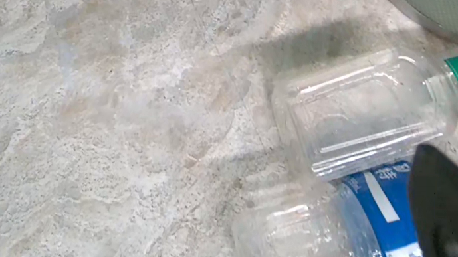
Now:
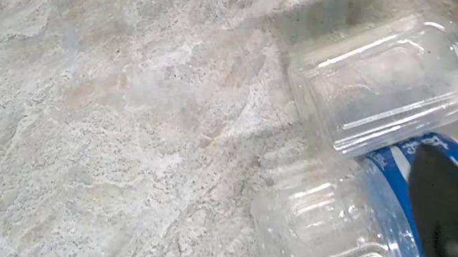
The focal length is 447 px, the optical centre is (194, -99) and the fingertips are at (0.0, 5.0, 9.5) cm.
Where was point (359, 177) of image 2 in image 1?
[334, 199]
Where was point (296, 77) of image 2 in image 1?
[279, 103]
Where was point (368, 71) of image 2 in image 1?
[346, 101]
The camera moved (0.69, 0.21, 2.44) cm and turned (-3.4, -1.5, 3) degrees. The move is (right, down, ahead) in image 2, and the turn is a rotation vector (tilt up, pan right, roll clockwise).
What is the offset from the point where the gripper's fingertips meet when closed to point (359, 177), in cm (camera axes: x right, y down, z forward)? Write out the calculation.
In image 1: (334, 199)
Lens distortion: small, but non-square pixels can throw off triangulation
Depth by eye ≈ 25.4 cm
Right of the camera ≈ 9.4 cm
Down from the camera ≈ 14.7 cm
Offset = (right, down, depth) − fingertips = (9.4, 14.7, 25.4) − (0.0, 5.0, 9.5) = (9.4, 9.7, 15.9) cm
Between the fingers? no
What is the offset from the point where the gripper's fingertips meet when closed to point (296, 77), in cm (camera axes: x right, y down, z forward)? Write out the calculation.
In image 1: (279, 103)
Lens distortion: small
Without the rotation = (279, 103) rotated by (3.4, 1.5, -3) degrees = (299, 68)
Shift in y = 68 − 77 = -9 px, too small to triangulate
Depth by eye ≈ 29.5 cm
Right of the camera ≈ 6.7 cm
Down from the camera ≈ 10.8 cm
Offset = (right, down, depth) − fingertips = (6.7, 10.8, 29.5) − (0.0, 5.0, 9.5) = (6.7, 5.8, 20.0) cm
Between the fingers? no
